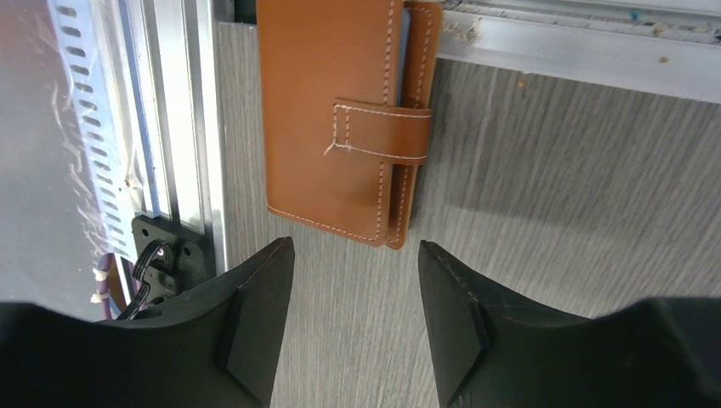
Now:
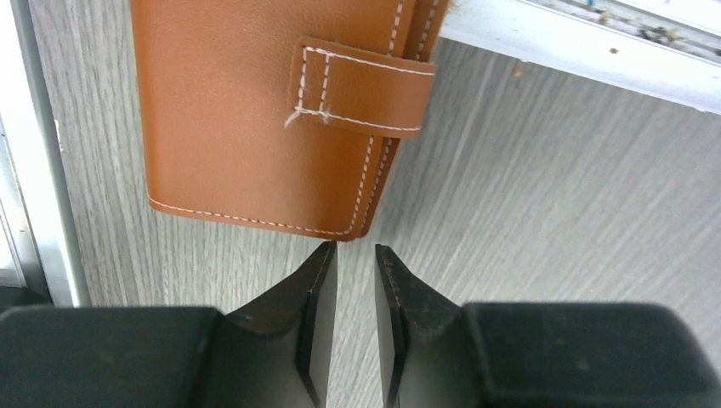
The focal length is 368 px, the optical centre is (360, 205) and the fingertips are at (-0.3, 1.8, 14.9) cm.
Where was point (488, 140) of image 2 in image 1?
[504, 148]
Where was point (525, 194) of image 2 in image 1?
[556, 207]
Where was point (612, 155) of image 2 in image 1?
[662, 167]
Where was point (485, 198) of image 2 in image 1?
[512, 207]
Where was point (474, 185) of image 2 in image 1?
[498, 193]
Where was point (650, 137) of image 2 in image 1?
[714, 147]
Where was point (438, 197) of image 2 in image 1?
[464, 201]
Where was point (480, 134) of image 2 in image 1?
[495, 142]
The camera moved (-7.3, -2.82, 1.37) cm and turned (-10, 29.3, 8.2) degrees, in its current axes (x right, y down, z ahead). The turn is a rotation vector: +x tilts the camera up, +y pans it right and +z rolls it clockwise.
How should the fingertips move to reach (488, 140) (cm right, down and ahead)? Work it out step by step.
Same point in image 1: (504, 148)
Lens distortion: small
With the camera's turn undone = (504, 148) rotated by (10, -29.3, -8.2) degrees = (297, 77)
Parallax in x = 297 - 488 = -191 px
Pixels from centre = 297 - 360 = -63 px
Depth = (focal length * move right - pixels from centre * move ahead) / parallax = (368 * (-7.3) - (-63) * 1.37) / (-191) = (-2686.4 - (-86.31)) / (-191) = -2600.09 / (-191) = 13.6 cm
Right of the camera = (x - centre x) * depth / focal length = (488 - 360) * 13.6 / 368 = 4.7 cm
Down from the camera = (y - centre y) * depth / focal length = (140 - 205) * 13.6 / 368 = -2.4 cm
From the fingertips = (right, down, depth) - fingertips = (4.7, -2.4, 13.6) - (-0.3, 1.8, 14.9) = (5.0, -4.2, -1.3) cm
Would closing now pinch that exact spot? no
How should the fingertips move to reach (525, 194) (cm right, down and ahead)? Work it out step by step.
Same point in image 1: (556, 207)
Lens distortion: small
With the camera's turn undone = (556, 207) rotated by (10, -29.3, -8.2) degrees = (348, 132)
Parallax in x = 348 - 525 = -177 px
Pixels from centre = 348 - 360 = -12 px
Depth = (focal length * move right - pixels from centre * move ahead) / parallax = (368 * (-7.3) - (-12) * 1.37) / (-177) = (-2686.4 - (-16.44)) / (-177) = -2669.96 / (-177) = 15.1 cm
Right of the camera = (x - centre x) * depth / focal length = (525 - 360) * 15.1 / 368 = 6.8 cm
Down from the camera = (y - centre y) * depth / focal length = (194 - 205) * 15.1 / 368 = -0.5 cm
From the fingertips = (right, down, depth) - fingertips = (6.8, -0.5, 15.1) - (-0.3, 1.8, 14.9) = (7.1, -2.3, 0.2) cm
Would closing now pinch that exact spot? no
